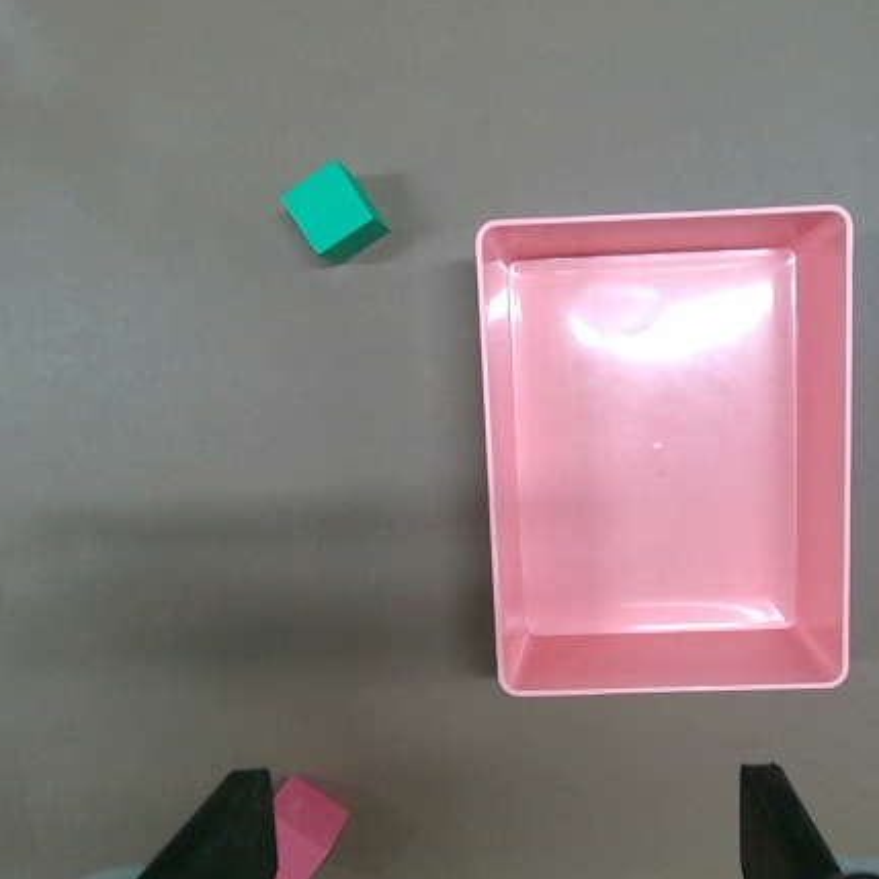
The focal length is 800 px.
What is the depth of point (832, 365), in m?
0.540
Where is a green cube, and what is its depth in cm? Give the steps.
Pixel: (332, 212)
Opposite edges: (309, 177), (359, 252)
Size in pixels = √((359 − 309)² + (252 − 177)²) = 90 px
Physical size ≈ 6.1 cm
Distance = focal length × physical size ÷ size in pixels = 800 × 6.1 ÷ 90 = 54.2 cm
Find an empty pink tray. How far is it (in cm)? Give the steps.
Pixel: (668, 673)
Opposite edges: (662, 215), (680, 692)
Size in pixels = √((680 − 662)² + (692 − 215)²) = 477 px
Physical size ≈ 32.6 cm
Distance = focal length × physical size ÷ size in pixels = 800 × 32.6 ÷ 477 = 54.7 cm
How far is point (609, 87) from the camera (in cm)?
58.7
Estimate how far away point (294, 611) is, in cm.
65.6
